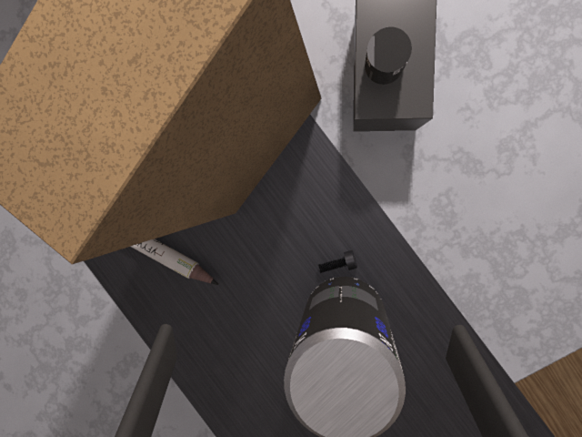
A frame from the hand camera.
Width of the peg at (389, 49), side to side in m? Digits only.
0.024
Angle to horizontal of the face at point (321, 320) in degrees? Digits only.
90
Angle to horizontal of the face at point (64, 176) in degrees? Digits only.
0
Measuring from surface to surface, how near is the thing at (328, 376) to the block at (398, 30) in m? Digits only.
0.117
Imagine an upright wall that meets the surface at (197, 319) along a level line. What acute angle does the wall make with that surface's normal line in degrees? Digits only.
0
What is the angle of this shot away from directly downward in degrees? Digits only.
10
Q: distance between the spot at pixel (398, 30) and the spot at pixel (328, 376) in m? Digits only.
0.193
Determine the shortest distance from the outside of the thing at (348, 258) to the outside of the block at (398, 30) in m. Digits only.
0.095
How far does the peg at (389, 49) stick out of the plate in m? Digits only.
0.029
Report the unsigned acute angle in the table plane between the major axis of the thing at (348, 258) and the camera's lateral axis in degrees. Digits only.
17
